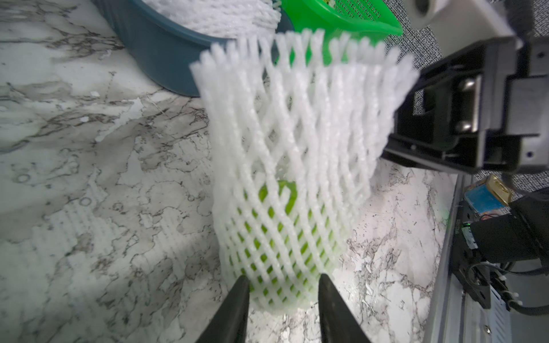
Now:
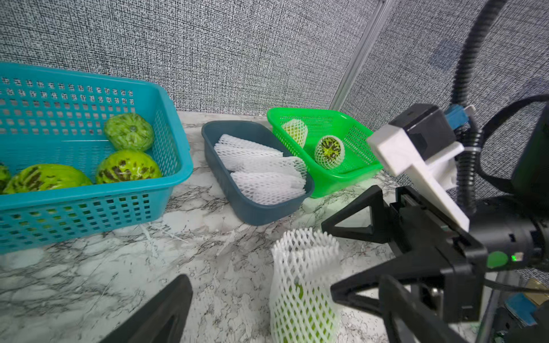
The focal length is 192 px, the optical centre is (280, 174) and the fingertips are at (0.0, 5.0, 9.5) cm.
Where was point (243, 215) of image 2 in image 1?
[159, 72]
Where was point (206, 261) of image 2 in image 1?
[66, 152]
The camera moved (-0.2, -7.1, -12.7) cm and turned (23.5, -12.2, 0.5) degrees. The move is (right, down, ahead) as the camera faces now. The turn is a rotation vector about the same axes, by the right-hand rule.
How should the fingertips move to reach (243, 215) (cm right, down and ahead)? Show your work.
In image 1: (159, 72)
Lens distortion: small, but non-square pixels can throw off triangulation
Estimated depth ≈ 31.2 cm
Right of the camera ≈ -6.0 cm
Down from the camera ≈ 6.3 cm
Offset = (right, down, depth) - fingertips = (-6.0, 6.3, 31.2) - (0.0, 5.0, 9.5) = (-6.0, 1.3, 21.7) cm
Would the fingertips close on that exact spot? no
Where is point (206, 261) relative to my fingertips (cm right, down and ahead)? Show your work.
In image 1: (66, 152)
Lens distortion: small
With the camera's turn undone = (66, 152) rotated by (-23.5, 12.2, -0.5) degrees = (136, 231)
Disparity in x = 136 - 206 = -70 px
Pixels from centre = 136 - 280 = -144 px
Depth = (focal length * move right - pixels from centre * move ahead) / disparity = (192 * (-0.2) - (-144) * (-12.7)) / (-70) = (-38.4 - 1828.8) / (-70) = -1867.2 / (-70) = 26.7 cm
Right of the camera ≈ -10.4 cm
Down from the camera ≈ 11.3 cm
Offset = (right, down, depth) - fingertips = (-10.4, 11.3, 26.7) - (0.0, 5.0, 9.5) = (-10.4, 6.3, 17.2) cm
Would the fingertips close on that exact spot? no
